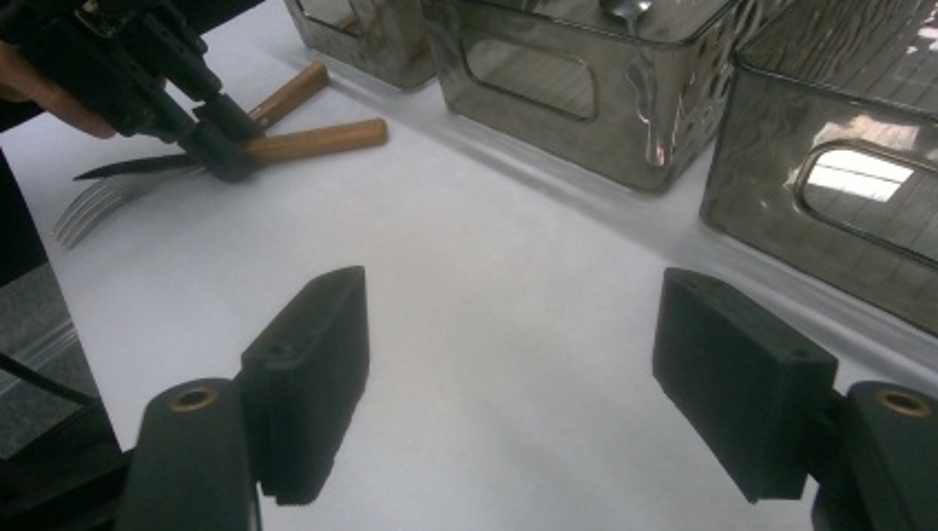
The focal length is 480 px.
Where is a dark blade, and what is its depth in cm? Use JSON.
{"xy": [151, 164], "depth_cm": 30.4}
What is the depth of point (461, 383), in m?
0.190
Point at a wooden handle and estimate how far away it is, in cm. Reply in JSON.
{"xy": [357, 136], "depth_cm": 29.5}
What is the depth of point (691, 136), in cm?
21.5
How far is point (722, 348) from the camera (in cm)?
7.9
